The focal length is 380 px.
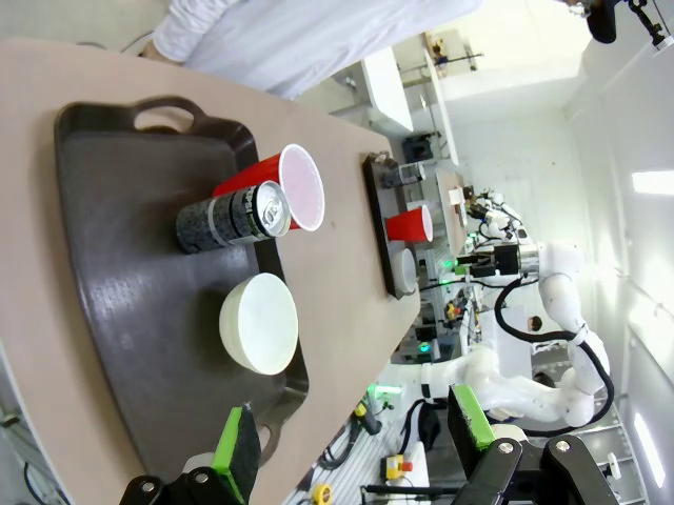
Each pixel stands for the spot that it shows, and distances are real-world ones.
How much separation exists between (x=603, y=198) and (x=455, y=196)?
2.306 metres

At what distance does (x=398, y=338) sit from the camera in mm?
955

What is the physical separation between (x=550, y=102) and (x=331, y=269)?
14.763ft

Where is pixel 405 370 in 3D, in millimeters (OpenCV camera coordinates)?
(238, 339, 1127)

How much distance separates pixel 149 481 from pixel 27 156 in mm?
299

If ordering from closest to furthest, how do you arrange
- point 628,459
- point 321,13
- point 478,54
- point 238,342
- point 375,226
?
point 238,342 → point 321,13 → point 375,226 → point 628,459 → point 478,54

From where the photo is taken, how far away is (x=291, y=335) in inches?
17.70

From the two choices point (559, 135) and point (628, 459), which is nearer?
point (628, 459)

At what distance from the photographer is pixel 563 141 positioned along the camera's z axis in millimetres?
4058

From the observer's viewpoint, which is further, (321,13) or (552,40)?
(552,40)

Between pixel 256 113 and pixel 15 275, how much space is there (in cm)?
43.1

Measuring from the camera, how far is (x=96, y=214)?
0.306 meters

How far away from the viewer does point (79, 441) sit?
253mm

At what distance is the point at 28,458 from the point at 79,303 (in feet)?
0.493

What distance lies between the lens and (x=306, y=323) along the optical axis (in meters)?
0.593

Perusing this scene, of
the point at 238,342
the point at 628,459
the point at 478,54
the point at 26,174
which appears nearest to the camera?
the point at 26,174

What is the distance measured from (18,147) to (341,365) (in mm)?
588

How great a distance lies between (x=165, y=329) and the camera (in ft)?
1.185

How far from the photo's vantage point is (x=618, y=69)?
230.0 cm

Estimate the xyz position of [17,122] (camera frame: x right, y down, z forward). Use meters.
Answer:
(-0.263, -0.117, 0.230)

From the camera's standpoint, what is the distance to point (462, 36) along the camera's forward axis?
359.2cm

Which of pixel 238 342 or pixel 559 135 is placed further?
pixel 559 135

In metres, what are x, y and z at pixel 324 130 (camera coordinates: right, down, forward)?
(-0.008, -0.269, 0.761)
